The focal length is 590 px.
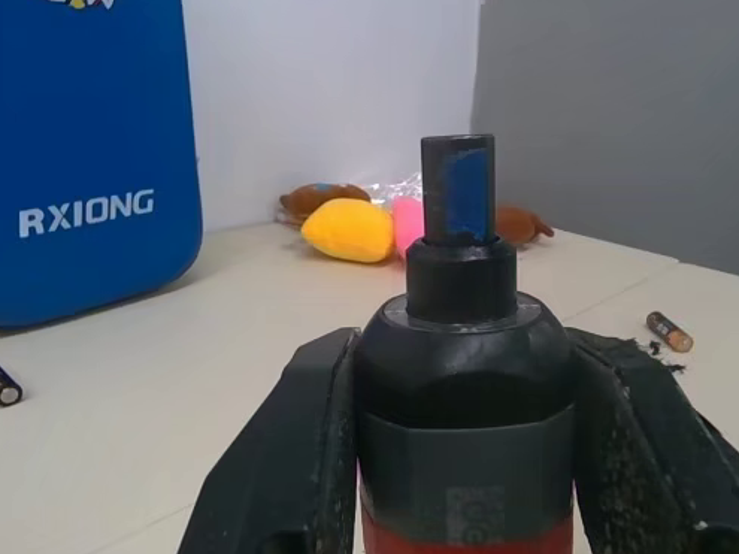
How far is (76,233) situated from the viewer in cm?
40.7

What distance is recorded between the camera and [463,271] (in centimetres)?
7.7

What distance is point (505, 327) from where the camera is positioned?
77 mm

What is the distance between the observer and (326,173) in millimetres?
707

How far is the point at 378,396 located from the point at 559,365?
0.081 feet

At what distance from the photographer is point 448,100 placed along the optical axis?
82.6 cm

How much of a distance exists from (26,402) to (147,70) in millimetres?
237

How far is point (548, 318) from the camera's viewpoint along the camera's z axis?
0.270 ft

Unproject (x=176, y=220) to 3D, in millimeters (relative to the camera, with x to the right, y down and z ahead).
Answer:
(-146, -43, 461)

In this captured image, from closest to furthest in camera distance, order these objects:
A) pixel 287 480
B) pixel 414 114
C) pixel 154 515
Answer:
1. pixel 287 480
2. pixel 154 515
3. pixel 414 114

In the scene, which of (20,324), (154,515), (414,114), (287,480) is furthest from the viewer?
(414,114)

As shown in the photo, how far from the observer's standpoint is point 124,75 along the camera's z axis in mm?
412

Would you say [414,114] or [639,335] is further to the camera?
[414,114]

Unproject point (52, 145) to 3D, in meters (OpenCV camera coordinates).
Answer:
(-0.200, -0.083, 0.387)

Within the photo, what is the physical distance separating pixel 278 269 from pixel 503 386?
46.3 centimetres

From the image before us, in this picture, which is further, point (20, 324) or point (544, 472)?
point (20, 324)

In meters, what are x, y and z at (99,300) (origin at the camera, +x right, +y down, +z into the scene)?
(-0.190, 0.017, 0.428)

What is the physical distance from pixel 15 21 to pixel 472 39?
24.09 inches

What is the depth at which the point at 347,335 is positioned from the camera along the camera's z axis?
9.4 centimetres

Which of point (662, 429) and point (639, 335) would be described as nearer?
point (662, 429)

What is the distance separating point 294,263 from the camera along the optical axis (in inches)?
21.46

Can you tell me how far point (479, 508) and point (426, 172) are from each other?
4.5cm

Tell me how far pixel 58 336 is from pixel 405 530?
0.37 m
